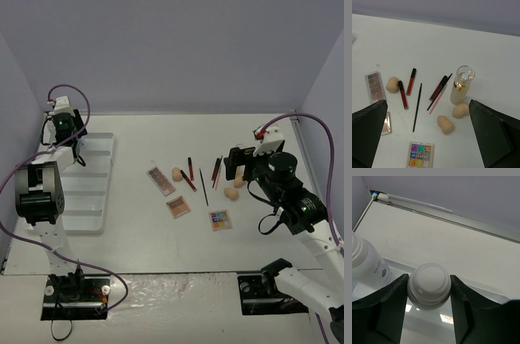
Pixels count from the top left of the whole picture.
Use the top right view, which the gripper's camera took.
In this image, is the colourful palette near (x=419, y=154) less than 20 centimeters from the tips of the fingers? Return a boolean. False
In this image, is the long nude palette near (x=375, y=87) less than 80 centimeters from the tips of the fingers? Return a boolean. True
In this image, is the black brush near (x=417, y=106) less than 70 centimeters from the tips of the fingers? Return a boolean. True
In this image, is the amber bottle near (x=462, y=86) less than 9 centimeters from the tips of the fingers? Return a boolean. False
